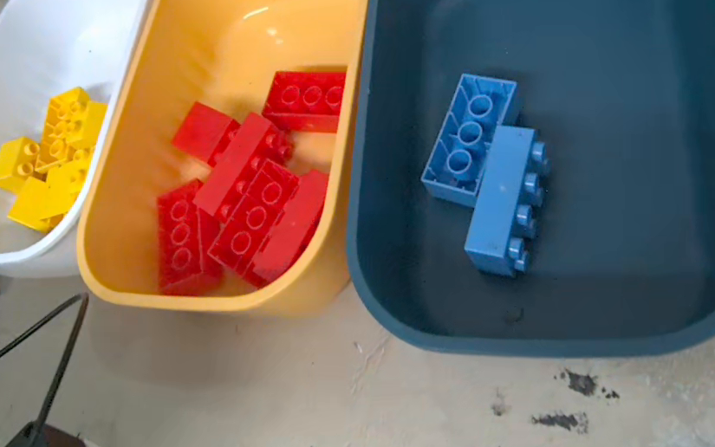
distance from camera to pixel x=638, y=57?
It's about 31.0 centimeters away.
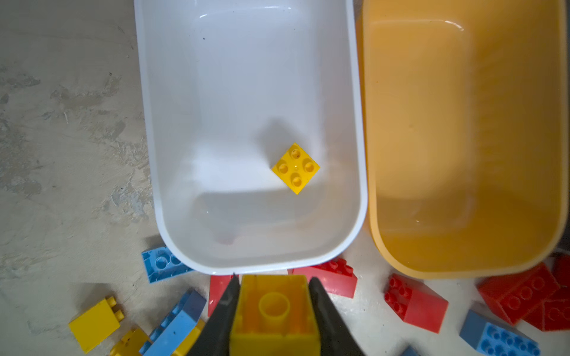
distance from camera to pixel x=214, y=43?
It's about 20.7 centimeters away.
